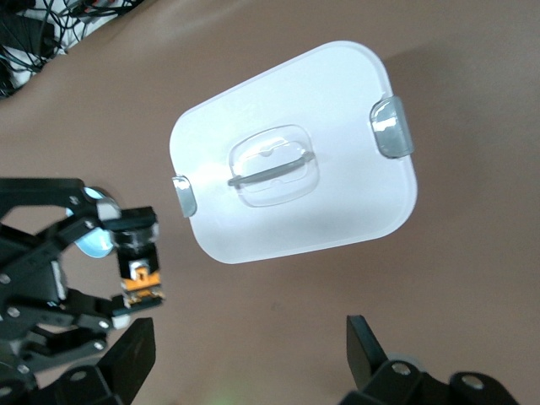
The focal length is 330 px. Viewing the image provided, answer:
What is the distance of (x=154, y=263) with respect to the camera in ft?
1.083

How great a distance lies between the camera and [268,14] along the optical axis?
555 millimetres

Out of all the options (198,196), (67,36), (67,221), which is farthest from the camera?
(67,36)

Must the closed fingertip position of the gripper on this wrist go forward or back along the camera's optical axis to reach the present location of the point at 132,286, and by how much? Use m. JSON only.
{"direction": "forward", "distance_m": 0.156}

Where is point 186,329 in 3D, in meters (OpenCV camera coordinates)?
(-0.203, 0.300, 0.776)

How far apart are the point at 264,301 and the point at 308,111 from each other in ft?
1.351

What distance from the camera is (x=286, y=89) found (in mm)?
407

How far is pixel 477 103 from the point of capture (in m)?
0.450

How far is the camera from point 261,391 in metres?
0.710

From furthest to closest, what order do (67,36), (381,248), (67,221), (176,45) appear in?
(67,36) → (176,45) → (381,248) → (67,221)

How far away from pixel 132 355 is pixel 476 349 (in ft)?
1.834

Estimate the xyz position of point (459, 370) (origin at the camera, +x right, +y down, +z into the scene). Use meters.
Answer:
(0.303, 0.270, 0.522)

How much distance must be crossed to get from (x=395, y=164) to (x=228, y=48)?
40.1cm

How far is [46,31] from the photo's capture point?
80.5 centimetres

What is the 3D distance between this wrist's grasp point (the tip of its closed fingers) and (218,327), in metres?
0.618

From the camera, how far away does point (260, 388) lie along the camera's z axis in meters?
0.709

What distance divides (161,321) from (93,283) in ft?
0.841

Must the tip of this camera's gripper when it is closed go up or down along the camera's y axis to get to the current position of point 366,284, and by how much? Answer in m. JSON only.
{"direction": "down", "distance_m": 0.081}

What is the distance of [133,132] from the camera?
29.11 inches

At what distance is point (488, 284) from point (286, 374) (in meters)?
0.419

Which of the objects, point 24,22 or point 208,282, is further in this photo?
point 24,22

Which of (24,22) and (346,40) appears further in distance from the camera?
(24,22)

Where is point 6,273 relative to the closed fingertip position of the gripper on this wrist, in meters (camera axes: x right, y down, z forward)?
(-0.214, 0.000, 0.110)

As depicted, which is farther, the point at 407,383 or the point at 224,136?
the point at 224,136

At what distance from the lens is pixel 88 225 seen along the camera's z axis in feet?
0.980

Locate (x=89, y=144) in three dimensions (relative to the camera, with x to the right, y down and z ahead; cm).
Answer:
(-45.7, -14.9, 81.4)

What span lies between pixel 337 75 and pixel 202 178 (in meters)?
0.237
